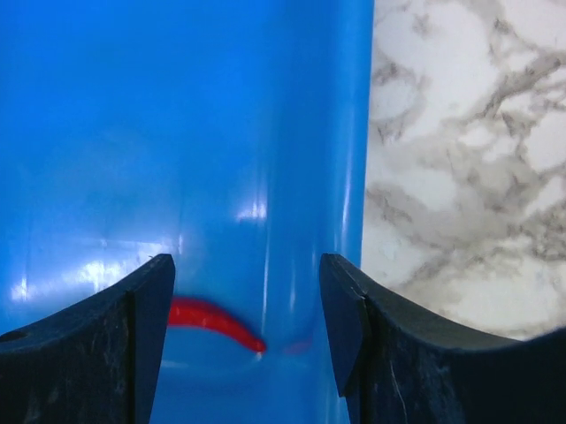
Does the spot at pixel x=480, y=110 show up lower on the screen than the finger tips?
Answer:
No.
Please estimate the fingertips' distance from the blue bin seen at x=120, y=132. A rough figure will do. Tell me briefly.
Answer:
18 centimeters in a straight line.
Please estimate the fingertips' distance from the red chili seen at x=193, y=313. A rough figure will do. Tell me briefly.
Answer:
12 centimeters in a straight line.
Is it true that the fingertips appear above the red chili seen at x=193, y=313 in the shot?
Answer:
Yes.
